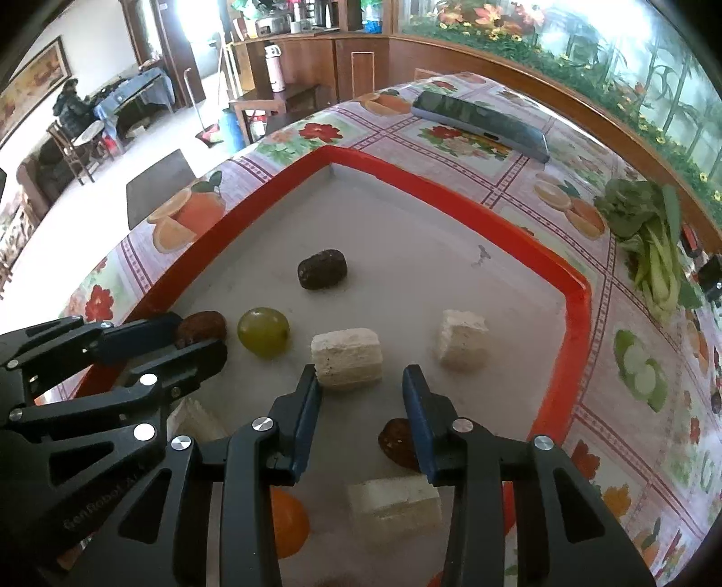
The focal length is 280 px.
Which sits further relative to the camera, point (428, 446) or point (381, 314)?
point (381, 314)

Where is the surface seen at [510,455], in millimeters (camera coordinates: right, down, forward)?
(45, 46, 64)

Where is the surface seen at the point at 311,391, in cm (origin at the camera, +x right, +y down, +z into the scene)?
(-1.8, 3.4, 9.9)

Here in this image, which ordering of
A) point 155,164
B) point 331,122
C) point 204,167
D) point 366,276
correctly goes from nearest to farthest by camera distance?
point 366,276, point 331,122, point 155,164, point 204,167

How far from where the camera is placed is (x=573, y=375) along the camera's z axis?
3.86 inches

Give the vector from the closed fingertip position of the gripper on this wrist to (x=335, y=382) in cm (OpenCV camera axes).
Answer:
(-1.1, -0.2, -1.7)

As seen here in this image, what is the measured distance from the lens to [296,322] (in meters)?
0.14

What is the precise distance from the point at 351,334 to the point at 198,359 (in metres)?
0.07

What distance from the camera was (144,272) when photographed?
0.16 m

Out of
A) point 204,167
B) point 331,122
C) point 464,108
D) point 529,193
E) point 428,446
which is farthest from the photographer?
point 204,167

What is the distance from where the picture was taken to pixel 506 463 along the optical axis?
6.2 cm

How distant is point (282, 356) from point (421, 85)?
39.3 centimetres

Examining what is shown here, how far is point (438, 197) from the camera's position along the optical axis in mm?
155

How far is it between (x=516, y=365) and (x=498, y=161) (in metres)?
0.20

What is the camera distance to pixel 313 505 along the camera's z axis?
0.10 m

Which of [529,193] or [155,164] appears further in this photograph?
[155,164]

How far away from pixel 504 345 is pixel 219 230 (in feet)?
0.57

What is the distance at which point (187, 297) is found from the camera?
14.4 centimetres

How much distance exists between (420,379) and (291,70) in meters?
1.56

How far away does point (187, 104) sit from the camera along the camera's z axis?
2209mm

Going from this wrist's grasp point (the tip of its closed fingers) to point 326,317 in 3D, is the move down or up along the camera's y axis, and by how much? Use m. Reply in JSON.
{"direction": "up", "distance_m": 0.028}

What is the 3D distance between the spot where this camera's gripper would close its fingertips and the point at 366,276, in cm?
5.7

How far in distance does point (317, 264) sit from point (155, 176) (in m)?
0.96

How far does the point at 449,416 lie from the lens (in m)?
0.08

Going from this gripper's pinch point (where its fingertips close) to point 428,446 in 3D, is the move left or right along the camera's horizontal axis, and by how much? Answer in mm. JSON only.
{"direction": "right", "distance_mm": 20}

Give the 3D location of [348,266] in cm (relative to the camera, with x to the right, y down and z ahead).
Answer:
(-0.6, -2.0, 15.8)

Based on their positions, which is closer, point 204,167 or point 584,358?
point 584,358
